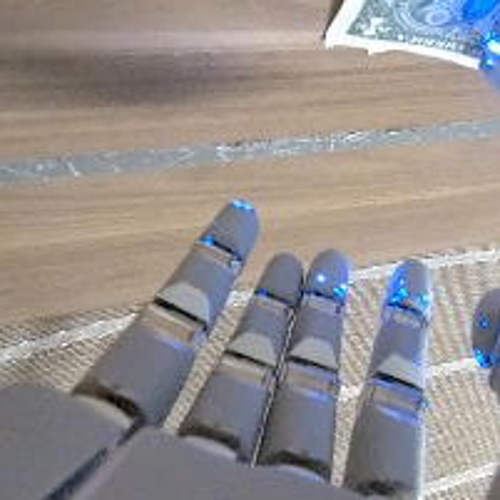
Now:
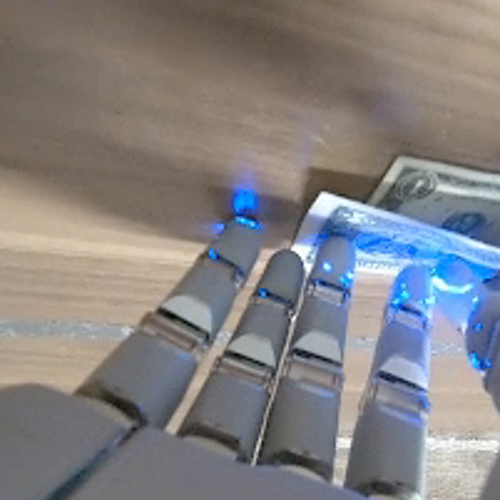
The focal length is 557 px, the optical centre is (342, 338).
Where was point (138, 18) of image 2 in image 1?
out of view
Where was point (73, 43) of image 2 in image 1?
out of view
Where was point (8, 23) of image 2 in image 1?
out of view
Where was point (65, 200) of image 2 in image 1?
out of view
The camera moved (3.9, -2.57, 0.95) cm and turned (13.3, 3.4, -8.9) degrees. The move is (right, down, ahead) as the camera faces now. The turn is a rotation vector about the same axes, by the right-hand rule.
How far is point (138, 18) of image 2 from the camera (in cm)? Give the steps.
Match in image 1: out of view, so can't triangulate
Depth ≈ 11.2 cm
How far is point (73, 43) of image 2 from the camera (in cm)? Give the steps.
Match in image 1: out of view, so can't triangulate
Depth ≈ 11.6 cm
